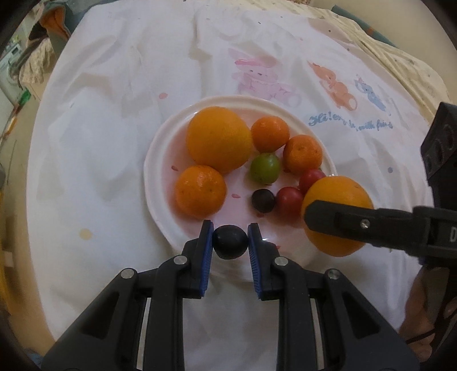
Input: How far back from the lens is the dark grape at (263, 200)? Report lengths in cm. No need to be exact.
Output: Roughly 16 cm from the viewpoint.
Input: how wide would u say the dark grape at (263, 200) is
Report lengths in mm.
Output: Best guess: 23 mm.
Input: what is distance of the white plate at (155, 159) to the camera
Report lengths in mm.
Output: 147 mm.
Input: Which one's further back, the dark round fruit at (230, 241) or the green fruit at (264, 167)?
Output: Farther: the green fruit
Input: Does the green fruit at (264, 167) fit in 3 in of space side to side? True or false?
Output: true
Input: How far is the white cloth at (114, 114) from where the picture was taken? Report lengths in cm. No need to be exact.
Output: The camera is 17 cm from the white cloth at (114, 114).
